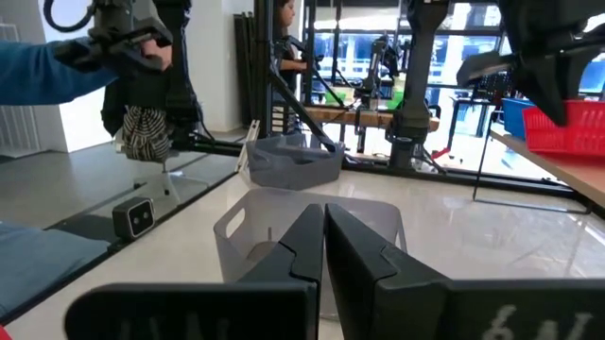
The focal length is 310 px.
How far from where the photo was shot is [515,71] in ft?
1.224

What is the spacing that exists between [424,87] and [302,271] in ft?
2.219

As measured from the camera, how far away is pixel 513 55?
0.362 m

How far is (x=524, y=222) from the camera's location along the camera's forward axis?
21.31 inches

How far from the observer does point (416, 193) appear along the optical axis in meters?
0.641

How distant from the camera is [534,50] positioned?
1.123 feet

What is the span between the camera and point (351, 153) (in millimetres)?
811

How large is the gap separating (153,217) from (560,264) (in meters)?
0.588

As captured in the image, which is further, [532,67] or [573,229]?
[573,229]

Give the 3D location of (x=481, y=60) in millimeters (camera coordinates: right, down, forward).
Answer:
(218, -135, 375)

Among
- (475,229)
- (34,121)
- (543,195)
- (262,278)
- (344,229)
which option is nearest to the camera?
(262,278)

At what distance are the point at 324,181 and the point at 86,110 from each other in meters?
3.242

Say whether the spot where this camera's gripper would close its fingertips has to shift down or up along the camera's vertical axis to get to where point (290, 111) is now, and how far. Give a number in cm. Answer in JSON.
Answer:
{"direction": "up", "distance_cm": 18.1}

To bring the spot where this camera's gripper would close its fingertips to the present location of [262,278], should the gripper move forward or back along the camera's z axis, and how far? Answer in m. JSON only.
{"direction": "back", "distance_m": 0.050}

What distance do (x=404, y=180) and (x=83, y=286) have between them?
23.85 inches

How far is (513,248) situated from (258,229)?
380 millimetres

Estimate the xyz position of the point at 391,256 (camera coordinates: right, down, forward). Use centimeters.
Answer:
(2.0, 1.9, 7.0)

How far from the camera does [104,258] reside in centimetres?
40.2

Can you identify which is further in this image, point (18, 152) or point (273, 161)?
point (18, 152)

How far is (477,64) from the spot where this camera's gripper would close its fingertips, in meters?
0.369

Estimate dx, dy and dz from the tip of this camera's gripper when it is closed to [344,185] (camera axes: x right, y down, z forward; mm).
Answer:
(80, 12, 560)

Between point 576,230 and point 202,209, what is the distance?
0.639 metres

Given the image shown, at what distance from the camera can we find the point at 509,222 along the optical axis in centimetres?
53.8

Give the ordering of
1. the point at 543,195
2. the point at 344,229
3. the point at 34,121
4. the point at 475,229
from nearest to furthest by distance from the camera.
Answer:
the point at 344,229 < the point at 475,229 < the point at 543,195 < the point at 34,121

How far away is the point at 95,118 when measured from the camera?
3.105 m

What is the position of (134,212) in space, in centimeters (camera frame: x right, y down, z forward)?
(-23.3, 5.8, 42.9)
